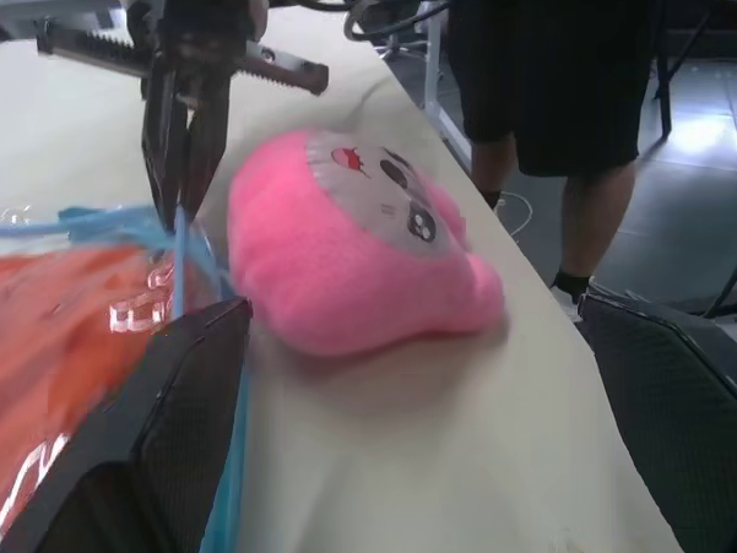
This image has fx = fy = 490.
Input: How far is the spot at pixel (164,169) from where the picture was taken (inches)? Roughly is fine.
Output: 8 inches.
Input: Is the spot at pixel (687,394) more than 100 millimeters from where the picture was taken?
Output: No.
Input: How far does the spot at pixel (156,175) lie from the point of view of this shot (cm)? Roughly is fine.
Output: 20 centimeters.
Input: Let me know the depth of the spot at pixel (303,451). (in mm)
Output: 148 millimeters.
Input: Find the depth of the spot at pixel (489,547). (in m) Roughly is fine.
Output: 0.12 meters.
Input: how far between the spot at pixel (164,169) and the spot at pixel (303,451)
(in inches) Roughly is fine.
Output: 5 inches.
